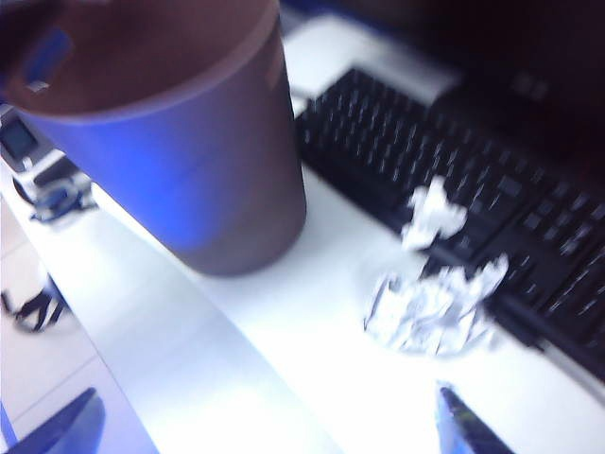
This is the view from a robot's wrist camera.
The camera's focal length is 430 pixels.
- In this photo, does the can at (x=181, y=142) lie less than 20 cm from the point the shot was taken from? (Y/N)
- N
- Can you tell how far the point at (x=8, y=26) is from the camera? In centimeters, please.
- Its depth is about 24.7 cm.
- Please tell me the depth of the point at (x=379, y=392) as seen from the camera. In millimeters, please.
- It's roughly 385 mm from the lens.
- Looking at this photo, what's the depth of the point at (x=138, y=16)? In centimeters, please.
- It's roughly 38.3 cm from the lens.
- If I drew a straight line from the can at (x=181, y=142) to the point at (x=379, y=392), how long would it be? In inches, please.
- My estimate is 10.7 in.
